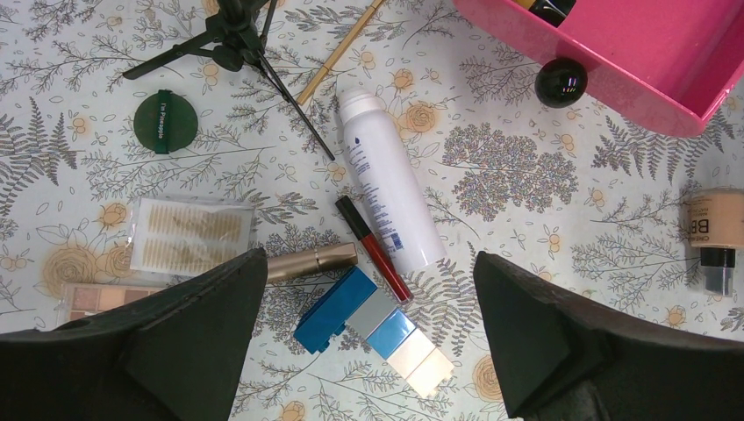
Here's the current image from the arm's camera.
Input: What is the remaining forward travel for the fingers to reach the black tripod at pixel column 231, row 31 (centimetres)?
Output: Roughly 18.4 centimetres.
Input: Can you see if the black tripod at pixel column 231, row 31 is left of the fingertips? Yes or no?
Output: Yes.
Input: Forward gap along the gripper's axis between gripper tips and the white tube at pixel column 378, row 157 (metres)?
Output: It's 0.141 metres.
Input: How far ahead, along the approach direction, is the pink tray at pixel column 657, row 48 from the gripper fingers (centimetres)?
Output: 16.2 centimetres ahead.
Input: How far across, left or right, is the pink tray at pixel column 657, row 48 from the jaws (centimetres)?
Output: Maybe 19.0 centimetres to the right.
